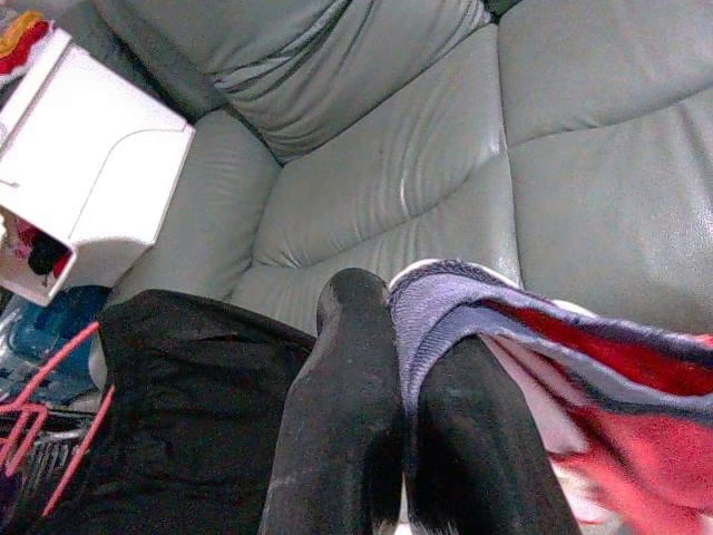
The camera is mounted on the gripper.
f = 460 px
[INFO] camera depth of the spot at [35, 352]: 95cm
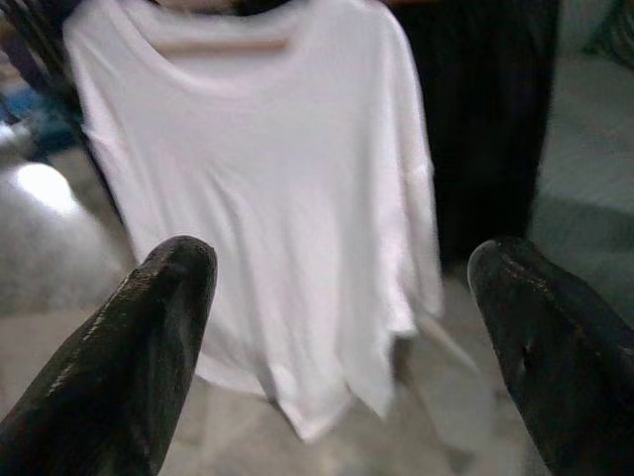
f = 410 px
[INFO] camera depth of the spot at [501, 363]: 9cm
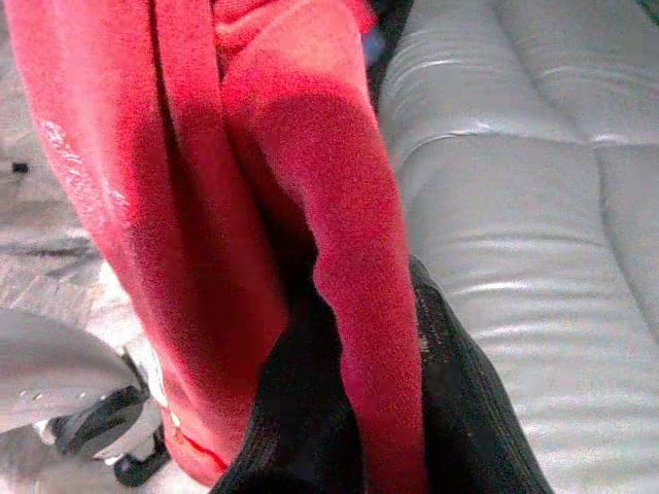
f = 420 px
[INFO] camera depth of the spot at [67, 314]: 86cm
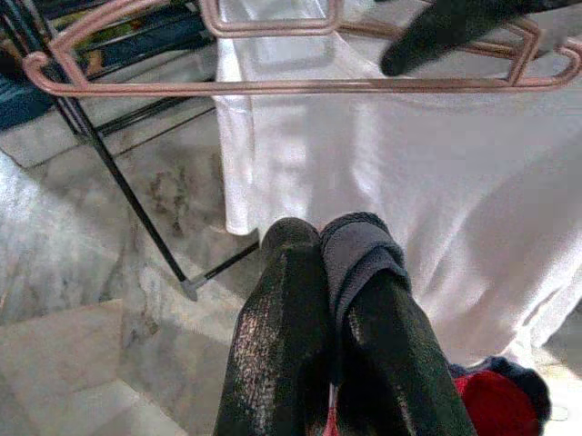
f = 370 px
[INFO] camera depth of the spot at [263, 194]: 54cm
